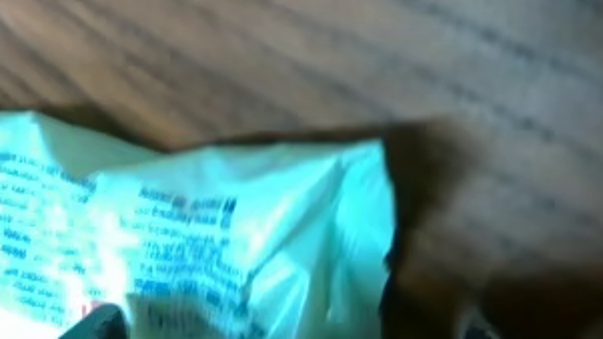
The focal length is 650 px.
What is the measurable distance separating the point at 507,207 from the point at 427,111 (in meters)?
0.017

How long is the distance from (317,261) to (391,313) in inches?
0.86

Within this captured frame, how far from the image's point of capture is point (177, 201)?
9.6 cm

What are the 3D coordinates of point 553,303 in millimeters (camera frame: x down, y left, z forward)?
(18, -35, 93)

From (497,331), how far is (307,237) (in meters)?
0.028

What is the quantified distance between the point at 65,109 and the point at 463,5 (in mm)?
83

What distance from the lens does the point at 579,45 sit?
82 mm

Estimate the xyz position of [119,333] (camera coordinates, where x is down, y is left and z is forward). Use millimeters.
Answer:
(23, 26, 93)

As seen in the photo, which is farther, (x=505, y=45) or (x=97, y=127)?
(x=97, y=127)

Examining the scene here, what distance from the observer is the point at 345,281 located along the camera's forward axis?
0.094 metres

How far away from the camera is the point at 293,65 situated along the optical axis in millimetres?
103

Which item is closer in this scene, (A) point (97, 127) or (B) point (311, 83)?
(B) point (311, 83)

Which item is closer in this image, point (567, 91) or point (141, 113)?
point (567, 91)

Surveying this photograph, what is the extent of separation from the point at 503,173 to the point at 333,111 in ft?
0.089

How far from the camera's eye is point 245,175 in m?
0.095

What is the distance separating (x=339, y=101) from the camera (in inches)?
3.97

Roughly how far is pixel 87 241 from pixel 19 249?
0.051 feet

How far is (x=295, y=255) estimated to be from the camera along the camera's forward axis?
9.0 cm

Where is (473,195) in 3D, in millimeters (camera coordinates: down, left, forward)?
(4, -25, 94)

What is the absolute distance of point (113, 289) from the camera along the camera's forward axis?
0.333 ft

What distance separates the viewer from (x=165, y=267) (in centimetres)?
9.7
